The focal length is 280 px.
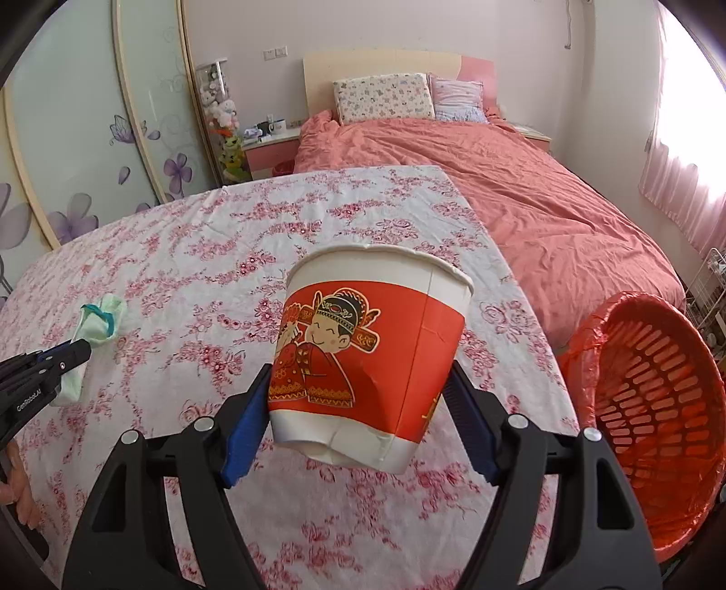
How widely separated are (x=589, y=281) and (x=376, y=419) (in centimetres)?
69.7

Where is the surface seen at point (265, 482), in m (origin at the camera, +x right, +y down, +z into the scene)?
(-0.049, 0.095, 0.113)

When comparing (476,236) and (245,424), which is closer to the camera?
(245,424)

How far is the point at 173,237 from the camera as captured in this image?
11.11 inches

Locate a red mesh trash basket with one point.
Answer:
(654, 409)

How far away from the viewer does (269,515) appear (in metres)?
0.100

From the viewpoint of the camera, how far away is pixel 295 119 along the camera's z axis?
176.6cm

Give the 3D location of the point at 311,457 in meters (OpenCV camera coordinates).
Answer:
(-0.018, 0.055, 0.083)

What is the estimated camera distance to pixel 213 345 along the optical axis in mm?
173

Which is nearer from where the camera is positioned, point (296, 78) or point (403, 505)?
point (403, 505)

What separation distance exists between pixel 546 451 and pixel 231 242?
0.953ft

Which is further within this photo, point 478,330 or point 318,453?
point 478,330

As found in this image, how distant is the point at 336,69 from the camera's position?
1474 millimetres

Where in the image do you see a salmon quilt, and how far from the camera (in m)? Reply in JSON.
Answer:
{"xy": [522, 182], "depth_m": 0.939}

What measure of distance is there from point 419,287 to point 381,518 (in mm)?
107

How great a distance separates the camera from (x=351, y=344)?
0.296ft

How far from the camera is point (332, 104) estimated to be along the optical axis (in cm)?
164.4

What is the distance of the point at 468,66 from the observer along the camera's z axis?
4.839 ft

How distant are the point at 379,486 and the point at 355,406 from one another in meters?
0.064
